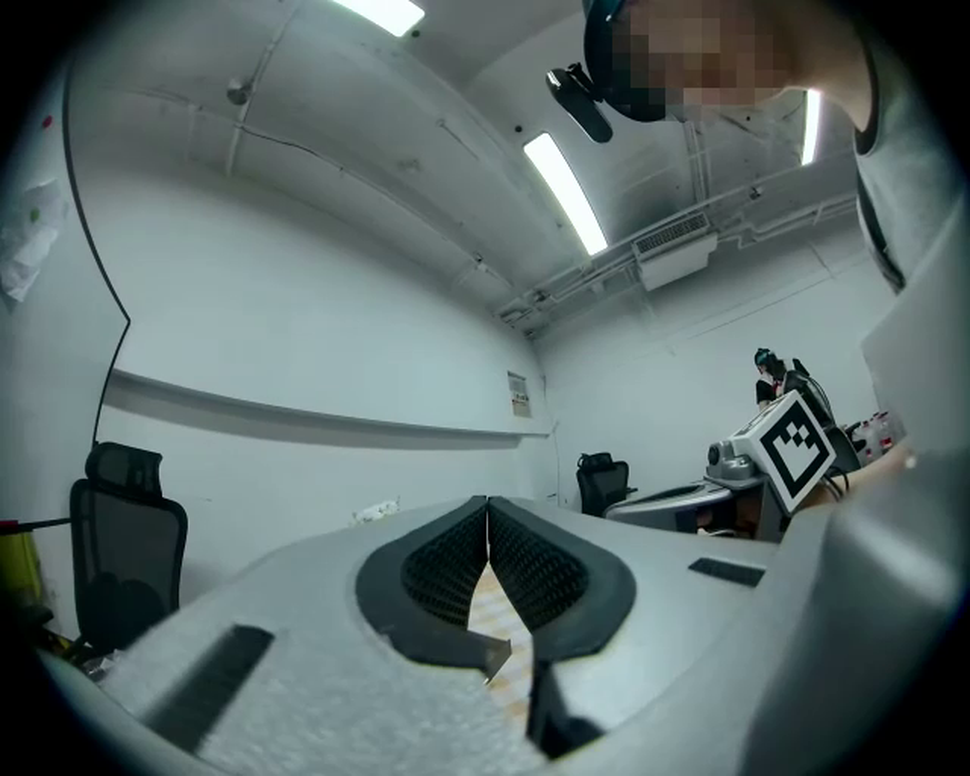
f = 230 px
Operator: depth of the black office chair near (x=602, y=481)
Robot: 186.9 cm
